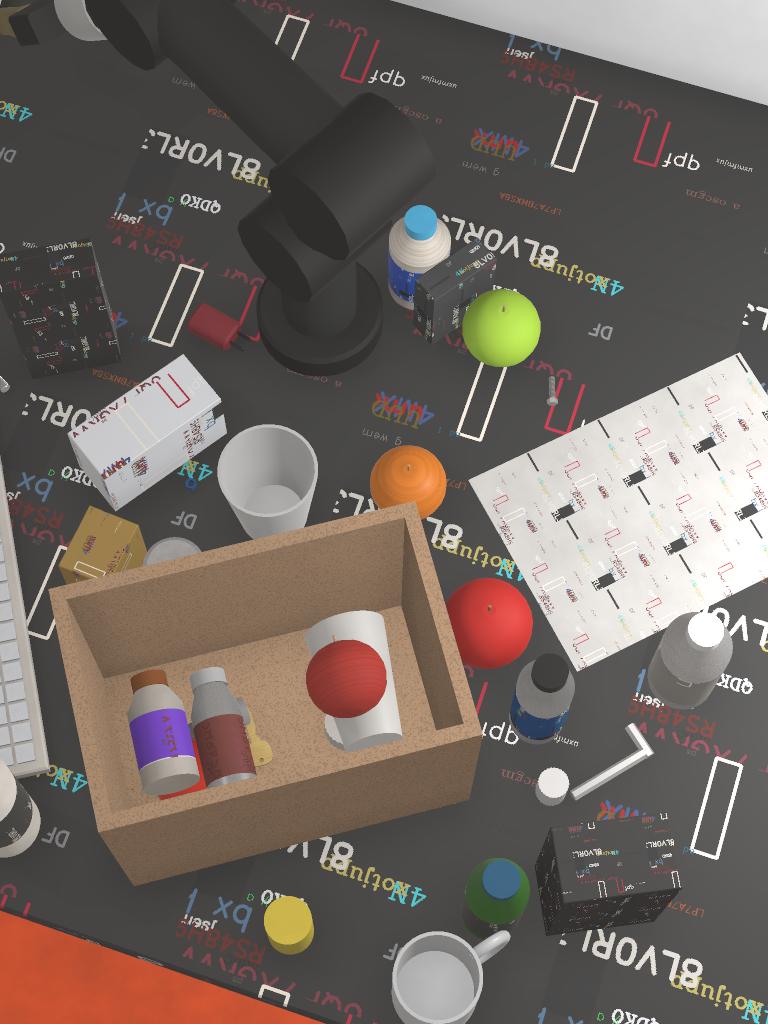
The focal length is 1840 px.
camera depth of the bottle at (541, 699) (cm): 153
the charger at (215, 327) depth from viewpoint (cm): 176
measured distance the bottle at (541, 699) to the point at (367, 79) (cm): 72
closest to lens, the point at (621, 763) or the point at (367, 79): point at (621, 763)
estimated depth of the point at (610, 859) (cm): 144
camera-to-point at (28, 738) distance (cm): 162
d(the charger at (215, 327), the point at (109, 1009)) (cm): 90
